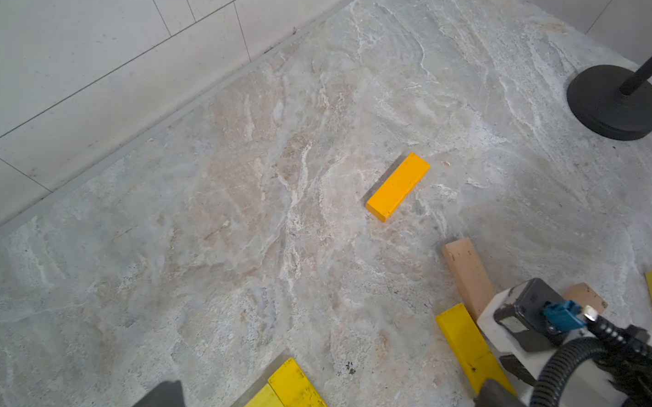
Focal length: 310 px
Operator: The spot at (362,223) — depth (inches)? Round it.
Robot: Somewhere near 14 in.
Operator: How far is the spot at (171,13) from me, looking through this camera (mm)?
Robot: 378 mm.
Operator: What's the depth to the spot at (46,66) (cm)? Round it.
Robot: I'd say 33 cm.
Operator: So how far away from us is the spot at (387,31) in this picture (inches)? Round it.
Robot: 20 in, roughly.
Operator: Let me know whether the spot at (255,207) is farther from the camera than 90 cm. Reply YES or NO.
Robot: NO
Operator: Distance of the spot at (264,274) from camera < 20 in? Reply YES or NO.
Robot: YES
